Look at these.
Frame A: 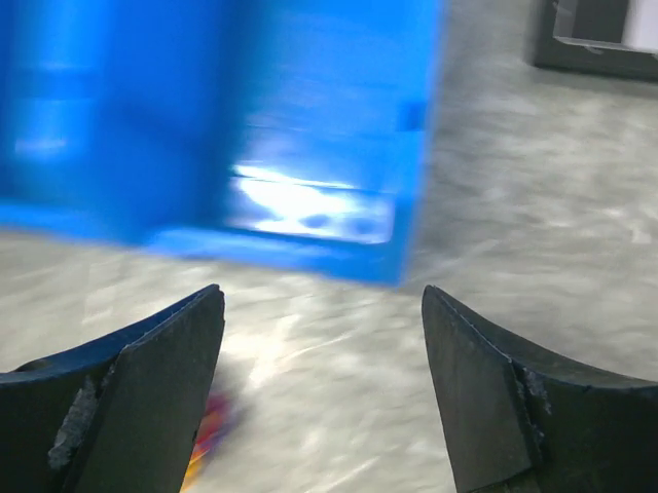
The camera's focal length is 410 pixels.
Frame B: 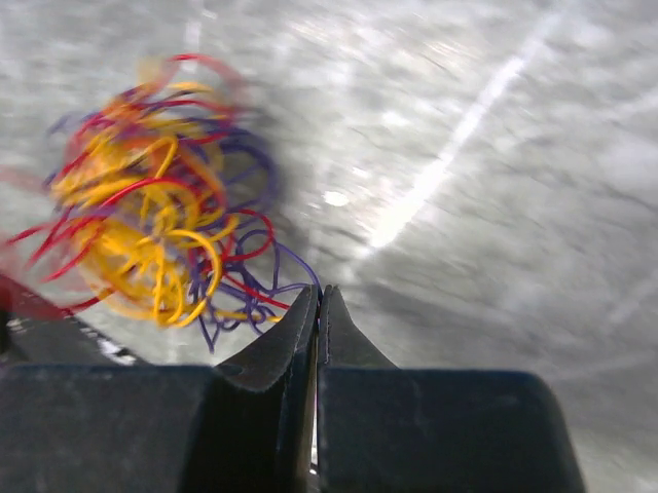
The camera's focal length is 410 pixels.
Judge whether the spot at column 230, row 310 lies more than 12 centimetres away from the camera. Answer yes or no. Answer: Yes
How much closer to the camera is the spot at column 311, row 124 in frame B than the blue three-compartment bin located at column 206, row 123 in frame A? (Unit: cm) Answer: 10.0 centimetres
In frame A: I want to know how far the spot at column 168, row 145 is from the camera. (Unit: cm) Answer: About 22.6 centimetres
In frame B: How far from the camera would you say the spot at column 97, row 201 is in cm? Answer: About 13.9 centimetres
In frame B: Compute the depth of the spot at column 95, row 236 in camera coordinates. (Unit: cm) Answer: About 13.9 centimetres
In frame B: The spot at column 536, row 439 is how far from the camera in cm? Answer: About 3.0 centimetres
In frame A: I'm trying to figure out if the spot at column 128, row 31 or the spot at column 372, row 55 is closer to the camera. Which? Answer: The spot at column 128, row 31
